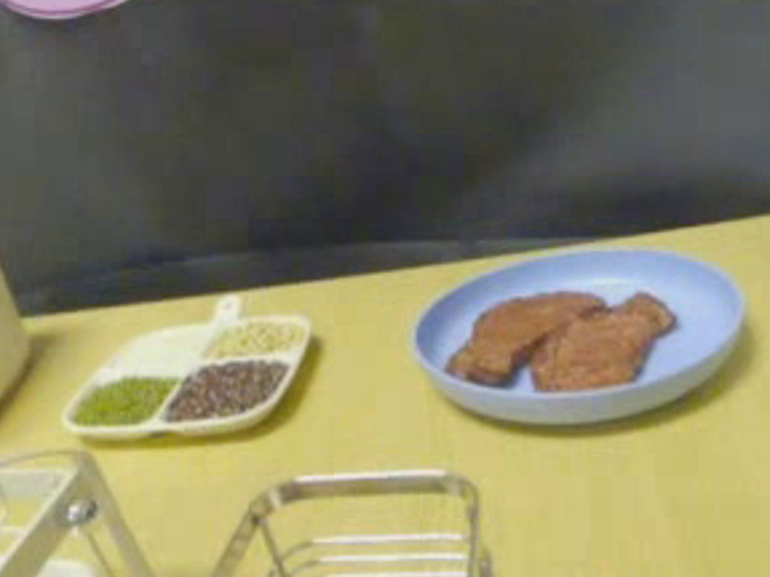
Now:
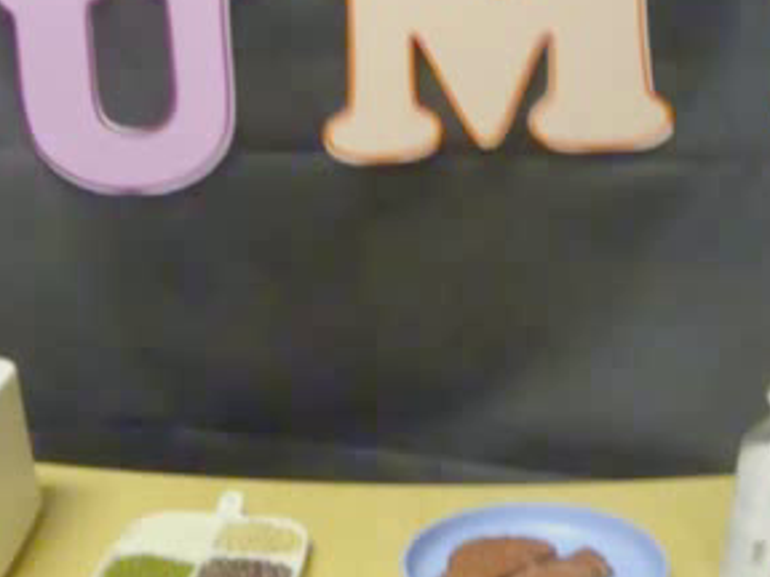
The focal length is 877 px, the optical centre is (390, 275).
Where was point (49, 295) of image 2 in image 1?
[31, 144]
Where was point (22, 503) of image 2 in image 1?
[3, 350]
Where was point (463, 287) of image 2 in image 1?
[463, 41]
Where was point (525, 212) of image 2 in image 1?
out of view
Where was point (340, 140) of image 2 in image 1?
out of view
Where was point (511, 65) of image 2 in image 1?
out of view
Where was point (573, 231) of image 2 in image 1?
out of view
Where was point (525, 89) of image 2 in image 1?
out of view
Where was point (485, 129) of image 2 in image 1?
out of view
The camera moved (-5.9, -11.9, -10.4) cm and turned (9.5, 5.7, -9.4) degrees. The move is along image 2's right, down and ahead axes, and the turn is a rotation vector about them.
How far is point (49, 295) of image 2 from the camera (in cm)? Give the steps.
Same point in image 1: (31, 144)
Lens distortion: too large to triangulate
Estimated depth ≈ 95.8 cm
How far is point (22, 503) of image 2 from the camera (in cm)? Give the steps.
Same point in image 1: (3, 350)
Lens distortion: too large to triangulate
Estimated depth ≈ 69.8 cm
